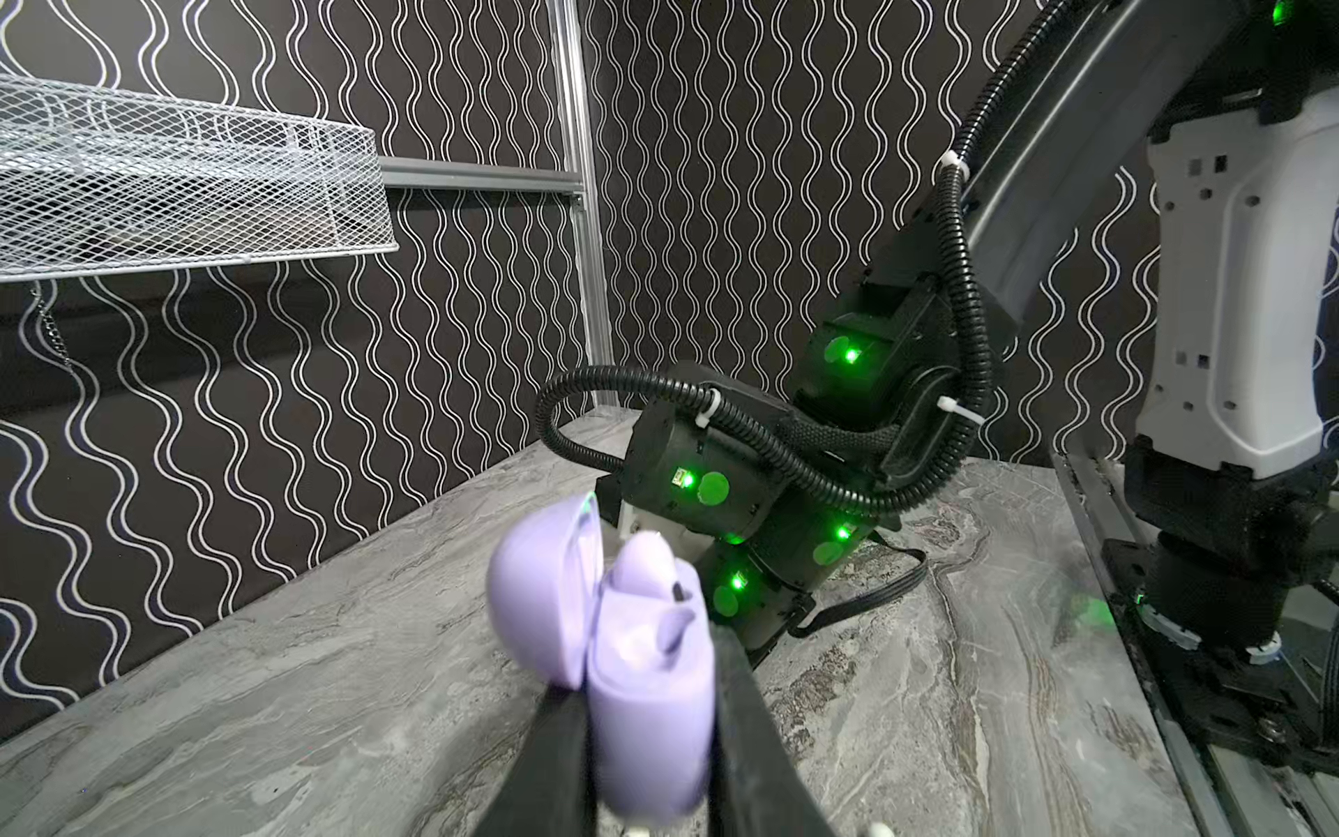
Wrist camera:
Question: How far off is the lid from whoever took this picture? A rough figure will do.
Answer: 7 cm

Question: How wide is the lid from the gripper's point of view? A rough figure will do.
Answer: 2 cm

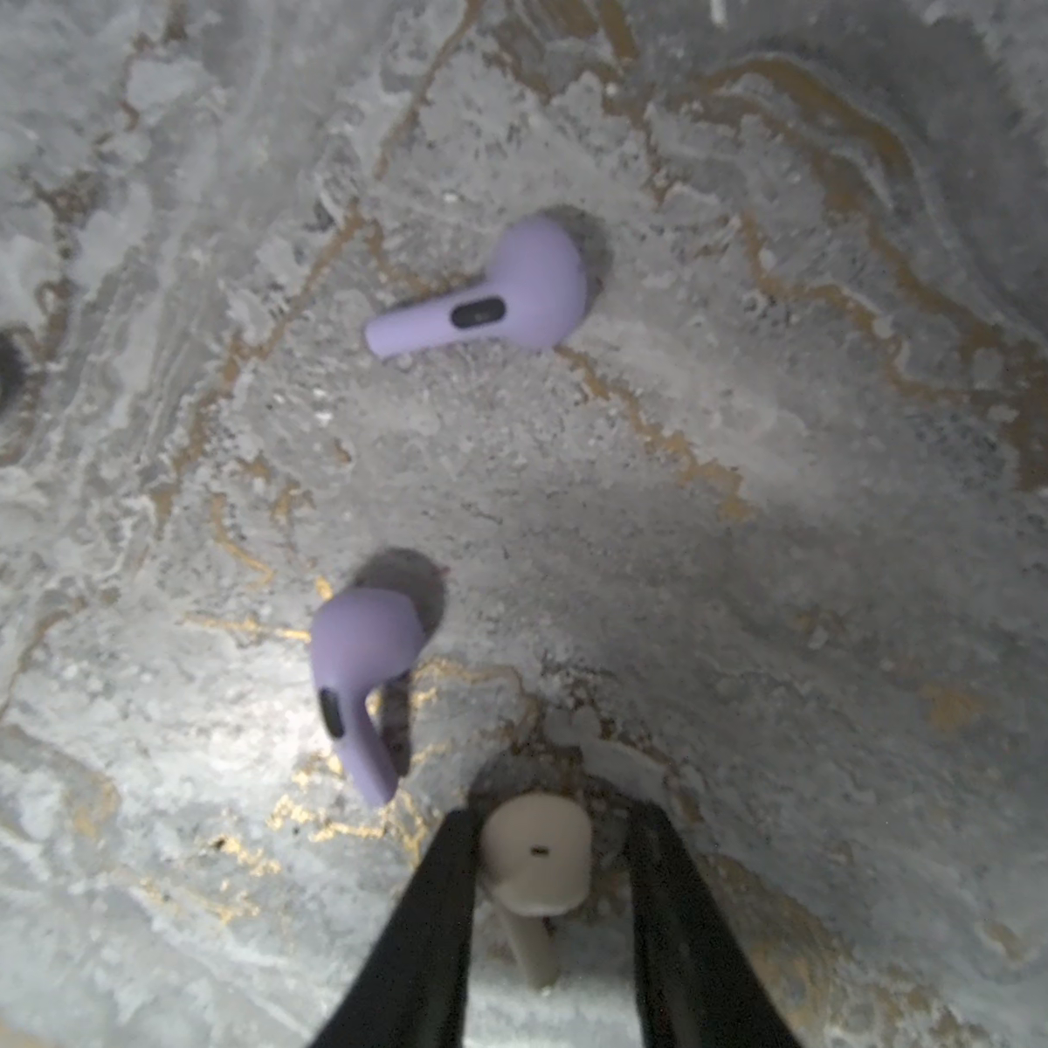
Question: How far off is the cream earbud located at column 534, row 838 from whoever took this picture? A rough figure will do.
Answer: 9 cm

